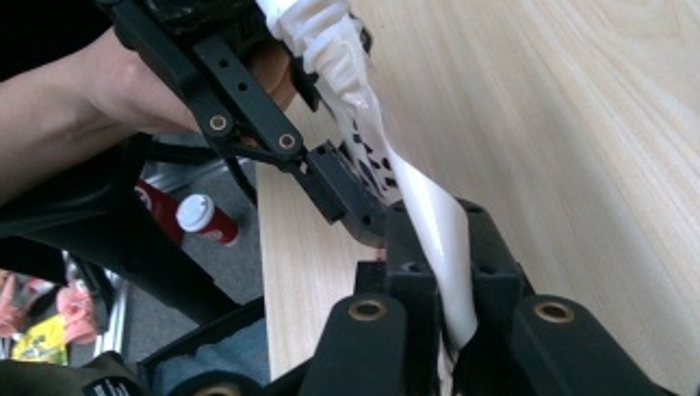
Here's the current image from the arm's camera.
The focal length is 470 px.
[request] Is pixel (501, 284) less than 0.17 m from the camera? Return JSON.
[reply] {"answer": true}
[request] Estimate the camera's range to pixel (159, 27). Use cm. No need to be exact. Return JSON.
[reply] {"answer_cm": 16}
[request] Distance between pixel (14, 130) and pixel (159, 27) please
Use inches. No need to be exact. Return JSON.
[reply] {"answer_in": 7}
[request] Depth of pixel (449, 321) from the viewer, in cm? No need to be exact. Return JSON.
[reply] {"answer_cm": 8}
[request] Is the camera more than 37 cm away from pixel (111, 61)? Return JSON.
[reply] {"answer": false}
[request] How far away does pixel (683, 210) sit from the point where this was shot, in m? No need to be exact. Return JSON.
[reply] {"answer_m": 0.19}
